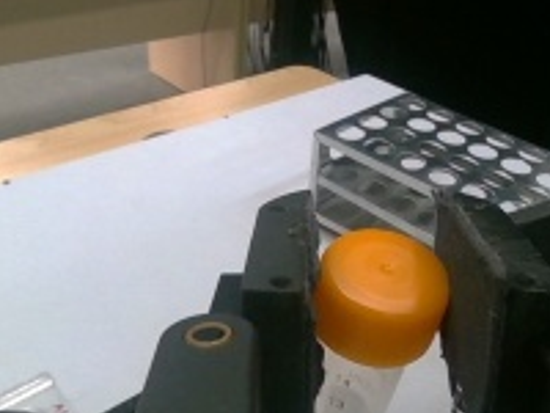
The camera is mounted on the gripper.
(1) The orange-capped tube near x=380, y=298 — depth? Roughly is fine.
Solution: Roughly 9 centimeters from the viewpoint.
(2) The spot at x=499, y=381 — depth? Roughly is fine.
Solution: Roughly 8 centimeters from the viewpoint.
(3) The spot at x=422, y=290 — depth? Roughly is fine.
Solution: Roughly 9 centimeters from the viewpoint.
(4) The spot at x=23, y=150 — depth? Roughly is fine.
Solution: Roughly 52 centimeters from the viewpoint.
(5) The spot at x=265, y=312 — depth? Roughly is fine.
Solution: Roughly 8 centimeters from the viewpoint.
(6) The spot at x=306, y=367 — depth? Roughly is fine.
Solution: Roughly 8 centimeters from the viewpoint.
